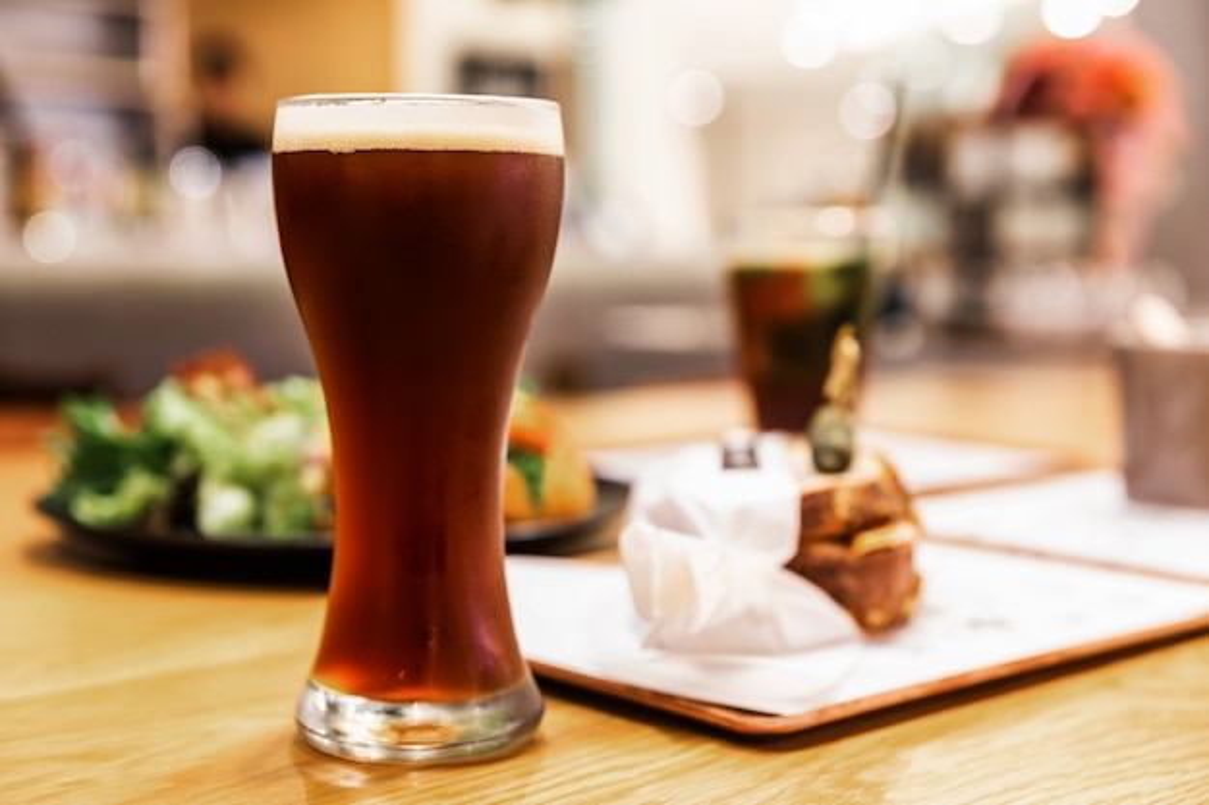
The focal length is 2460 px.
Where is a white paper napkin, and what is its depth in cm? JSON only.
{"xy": [725, 558], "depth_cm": 80.8}
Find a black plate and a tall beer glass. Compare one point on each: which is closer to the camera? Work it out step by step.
Black plate: at (304, 549), depth: about 94.5 cm
Tall beer glass: at (418, 402), depth: about 74.3 cm
Depths: 74.3 < 94.5
Closer to the camera: tall beer glass
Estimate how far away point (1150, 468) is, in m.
1.113
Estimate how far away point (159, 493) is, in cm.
102.5
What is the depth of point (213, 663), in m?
0.839
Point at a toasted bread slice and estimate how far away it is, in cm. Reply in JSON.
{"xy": [866, 572], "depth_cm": 84.8}
